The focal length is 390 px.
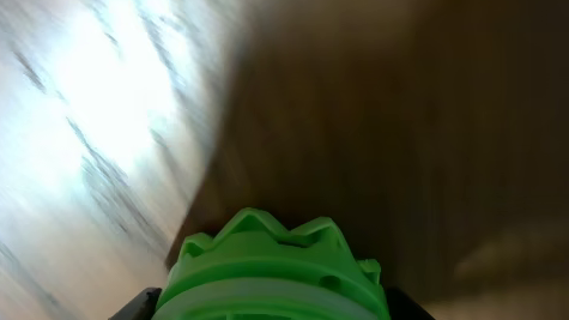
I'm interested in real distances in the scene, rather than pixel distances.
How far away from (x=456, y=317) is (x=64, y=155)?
0.103 m

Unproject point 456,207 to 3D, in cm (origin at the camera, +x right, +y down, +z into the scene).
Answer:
(3.6, 1.0, 8.4)

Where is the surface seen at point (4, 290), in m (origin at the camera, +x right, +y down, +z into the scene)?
(-0.080, 0.037, 0.105)

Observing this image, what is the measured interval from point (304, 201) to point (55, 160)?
5.4 cm

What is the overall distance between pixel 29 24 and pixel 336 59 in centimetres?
5.4

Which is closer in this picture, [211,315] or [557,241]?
[211,315]

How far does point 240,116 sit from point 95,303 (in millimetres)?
74

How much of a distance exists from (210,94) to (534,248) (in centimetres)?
7.9

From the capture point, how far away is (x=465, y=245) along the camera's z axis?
8.9cm

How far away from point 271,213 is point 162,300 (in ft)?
0.094

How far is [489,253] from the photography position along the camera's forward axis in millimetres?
90

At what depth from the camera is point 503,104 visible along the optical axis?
2.82 inches

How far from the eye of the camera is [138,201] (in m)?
0.086

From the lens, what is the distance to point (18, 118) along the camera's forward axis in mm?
76

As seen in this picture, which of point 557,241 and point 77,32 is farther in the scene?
point 557,241

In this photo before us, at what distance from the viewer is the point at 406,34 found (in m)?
0.066

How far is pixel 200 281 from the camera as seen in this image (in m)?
0.072

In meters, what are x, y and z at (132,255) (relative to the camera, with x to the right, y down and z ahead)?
(-0.038, 0.024, 0.095)

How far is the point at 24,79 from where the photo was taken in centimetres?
7.1

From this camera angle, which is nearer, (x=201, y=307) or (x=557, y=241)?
(x=201, y=307)

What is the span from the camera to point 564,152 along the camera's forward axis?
0.250 ft
